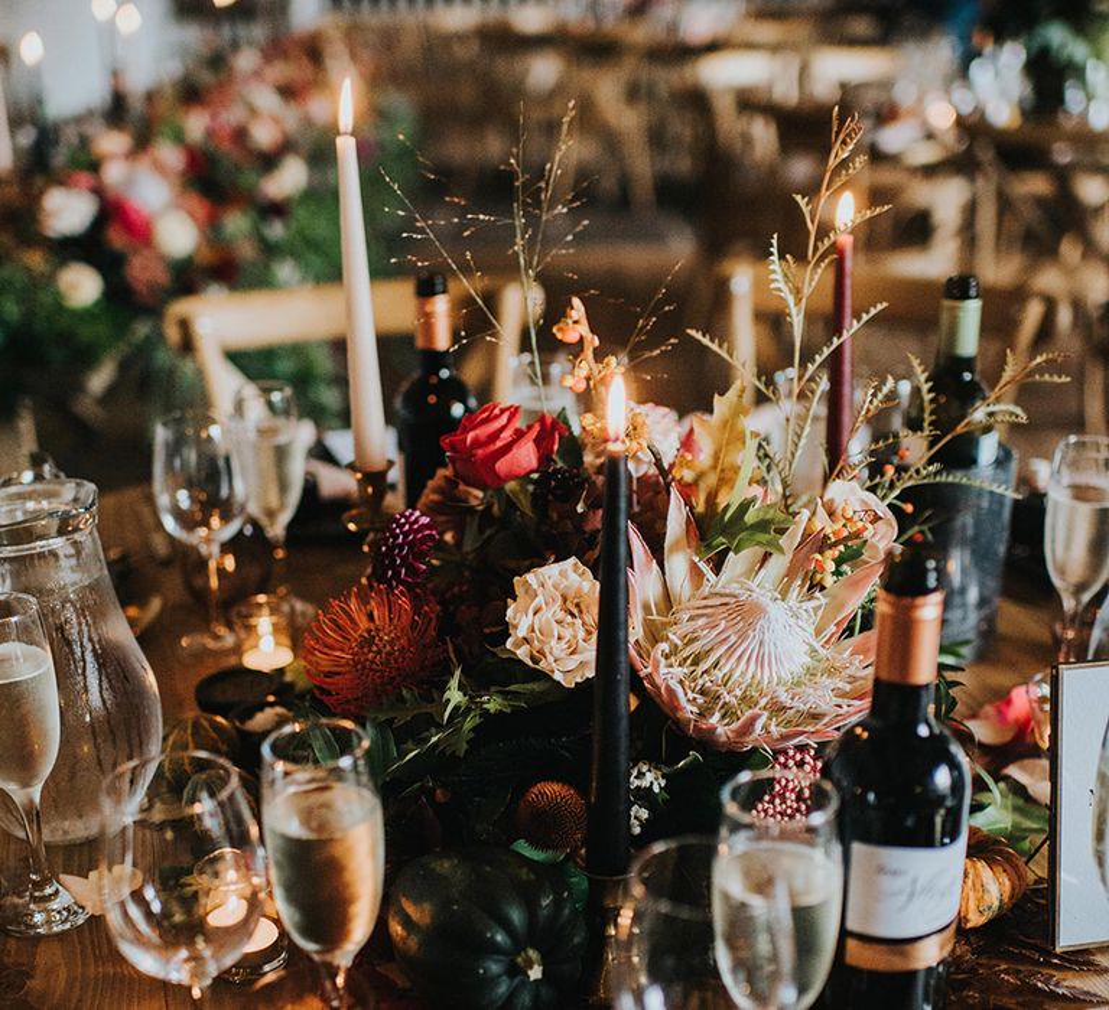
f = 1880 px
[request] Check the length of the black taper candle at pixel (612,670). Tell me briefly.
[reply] Estimated 10.8 inches.
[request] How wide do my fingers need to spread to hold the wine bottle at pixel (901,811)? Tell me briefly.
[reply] 2.7 inches
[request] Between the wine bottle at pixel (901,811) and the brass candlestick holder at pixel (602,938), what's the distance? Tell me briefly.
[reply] ~8.4 inches
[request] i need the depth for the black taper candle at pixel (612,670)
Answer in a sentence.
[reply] I'd say 40.7 inches.
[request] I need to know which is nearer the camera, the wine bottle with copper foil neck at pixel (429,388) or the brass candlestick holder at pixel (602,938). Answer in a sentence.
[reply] The brass candlestick holder is the nearer one.
